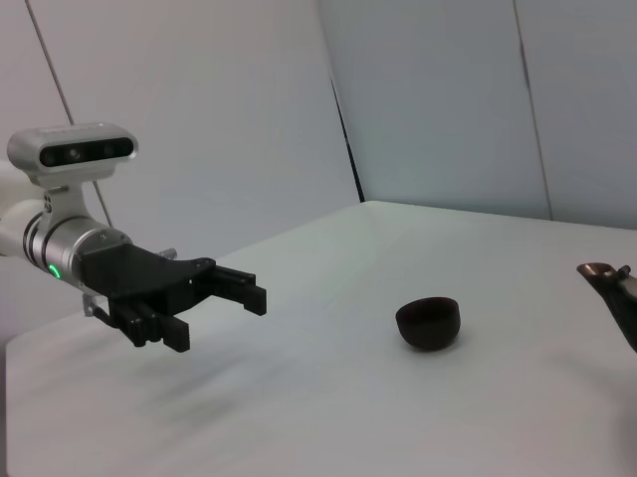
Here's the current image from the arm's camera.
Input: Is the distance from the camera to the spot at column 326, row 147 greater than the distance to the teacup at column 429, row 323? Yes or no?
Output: Yes
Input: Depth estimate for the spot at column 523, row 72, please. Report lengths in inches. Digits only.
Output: 26
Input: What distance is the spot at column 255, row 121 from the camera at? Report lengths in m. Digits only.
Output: 0.91
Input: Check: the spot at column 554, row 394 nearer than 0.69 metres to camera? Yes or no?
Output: Yes
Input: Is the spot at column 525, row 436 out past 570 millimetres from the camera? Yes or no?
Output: No
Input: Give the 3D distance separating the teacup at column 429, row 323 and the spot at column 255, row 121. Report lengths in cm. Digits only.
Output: 54
